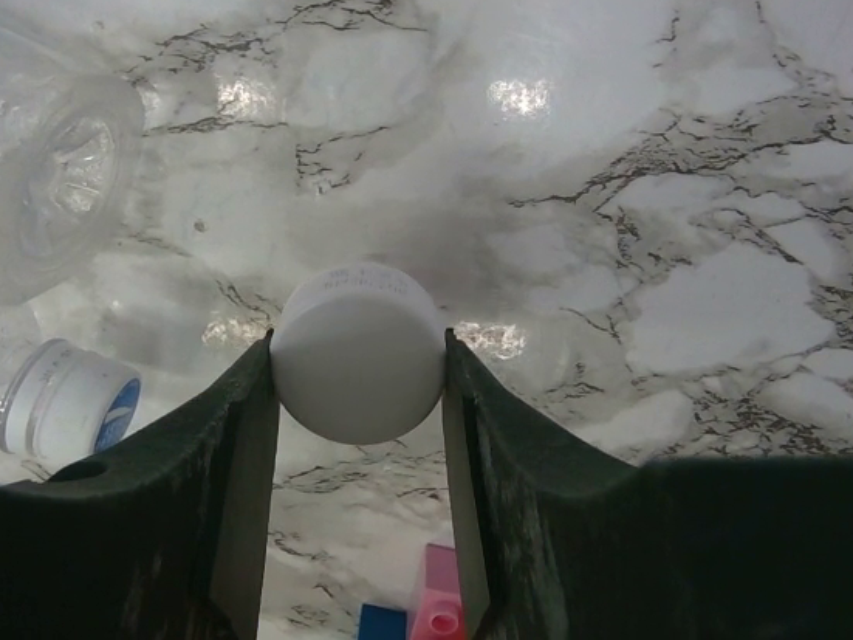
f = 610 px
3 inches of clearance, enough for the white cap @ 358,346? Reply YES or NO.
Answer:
YES
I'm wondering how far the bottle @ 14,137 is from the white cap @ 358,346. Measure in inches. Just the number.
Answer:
3.4
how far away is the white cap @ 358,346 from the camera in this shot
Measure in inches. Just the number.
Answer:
5.3
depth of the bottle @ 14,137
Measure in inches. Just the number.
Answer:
5.0
